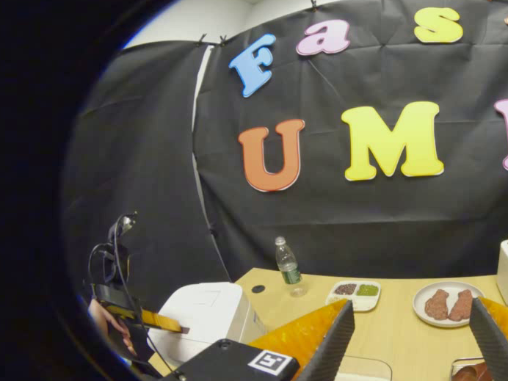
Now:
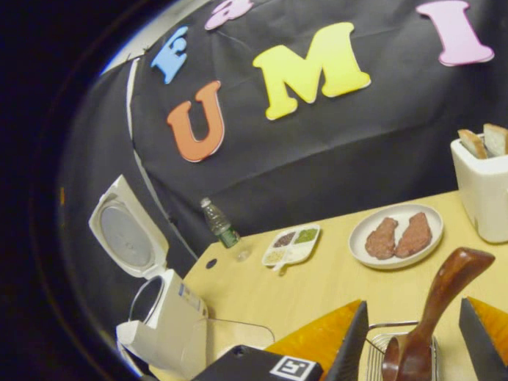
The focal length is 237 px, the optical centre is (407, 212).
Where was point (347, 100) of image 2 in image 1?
[420, 182]
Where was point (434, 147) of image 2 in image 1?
[481, 236]
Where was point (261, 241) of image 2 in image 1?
[317, 283]
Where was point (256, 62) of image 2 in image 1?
[345, 116]
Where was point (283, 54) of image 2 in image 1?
[372, 118]
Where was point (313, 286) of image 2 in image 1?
[379, 334]
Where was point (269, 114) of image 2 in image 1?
[348, 175]
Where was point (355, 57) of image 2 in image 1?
[435, 143]
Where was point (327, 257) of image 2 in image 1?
[389, 311]
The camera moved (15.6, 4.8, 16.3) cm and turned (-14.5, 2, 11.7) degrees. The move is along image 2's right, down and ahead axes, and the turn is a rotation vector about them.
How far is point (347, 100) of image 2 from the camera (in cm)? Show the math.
Same point in image 1: (420, 182)
Lens distortion: too large to triangulate
Depth ≈ 61.2 cm
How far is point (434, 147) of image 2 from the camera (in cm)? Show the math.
Same point in image 1: (481, 236)
Lens distortion: too large to triangulate
Depth ≈ 68.8 cm
